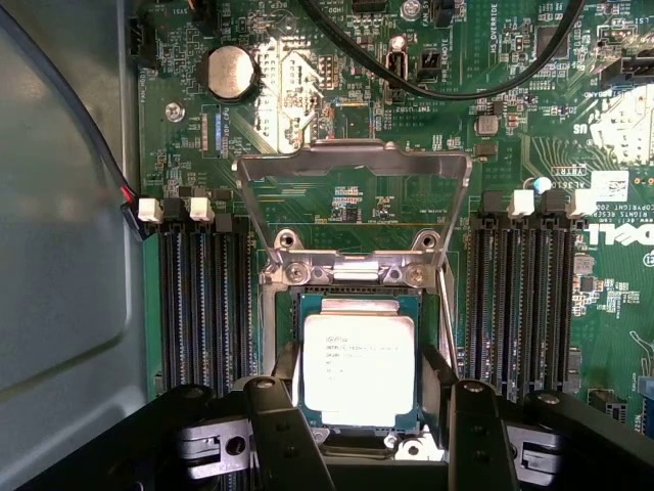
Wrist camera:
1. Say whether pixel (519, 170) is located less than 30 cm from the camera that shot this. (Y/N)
Y.
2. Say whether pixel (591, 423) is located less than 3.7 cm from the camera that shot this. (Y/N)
N.
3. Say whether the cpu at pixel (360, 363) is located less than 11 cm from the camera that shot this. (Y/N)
N.
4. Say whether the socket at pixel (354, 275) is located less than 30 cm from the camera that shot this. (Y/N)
Y.
